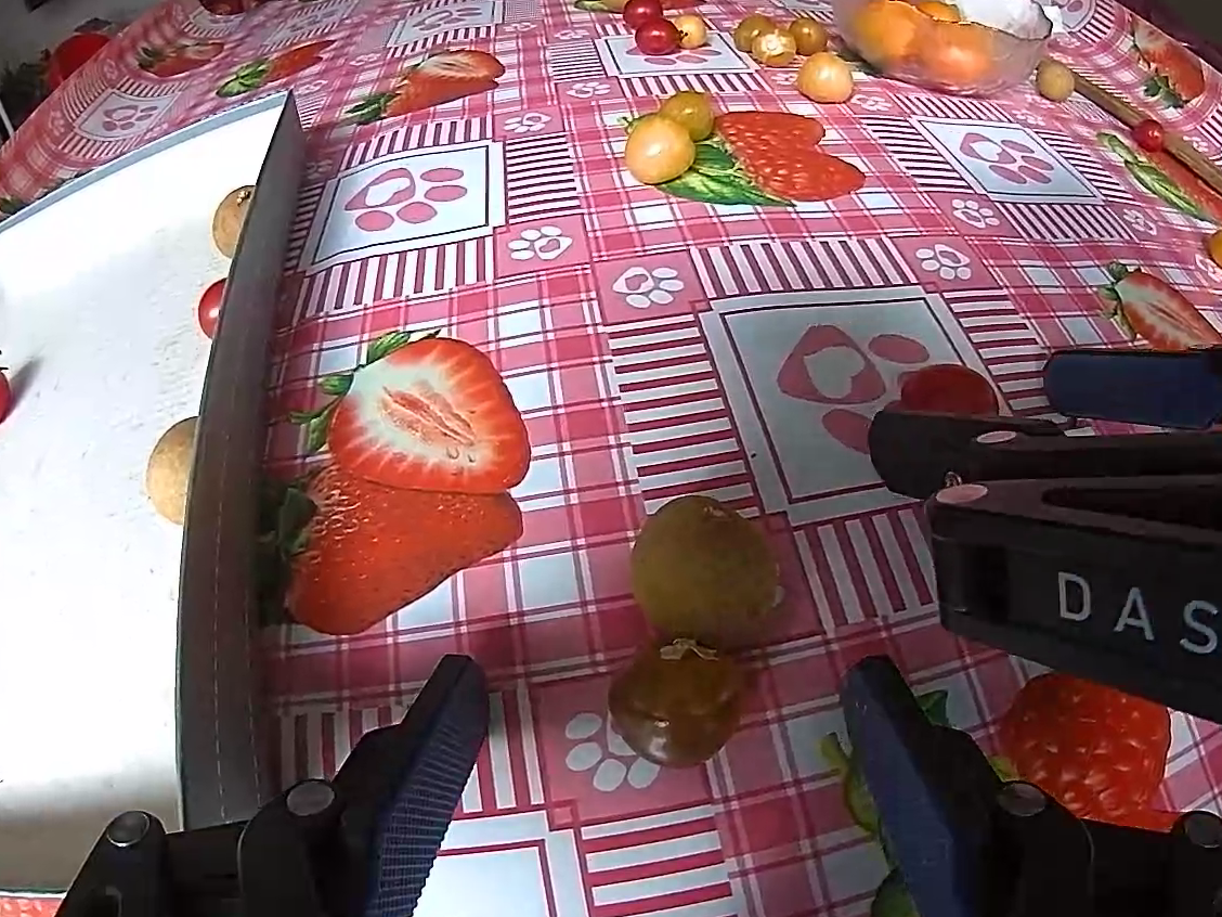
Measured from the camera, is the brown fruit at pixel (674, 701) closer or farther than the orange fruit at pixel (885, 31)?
closer
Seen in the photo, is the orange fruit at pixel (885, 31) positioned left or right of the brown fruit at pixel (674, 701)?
right
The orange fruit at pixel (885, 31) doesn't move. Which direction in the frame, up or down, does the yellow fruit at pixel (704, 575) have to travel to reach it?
up
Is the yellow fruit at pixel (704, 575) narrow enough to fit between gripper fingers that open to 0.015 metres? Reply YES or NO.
NO
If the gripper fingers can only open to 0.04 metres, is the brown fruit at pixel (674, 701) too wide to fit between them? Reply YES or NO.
NO
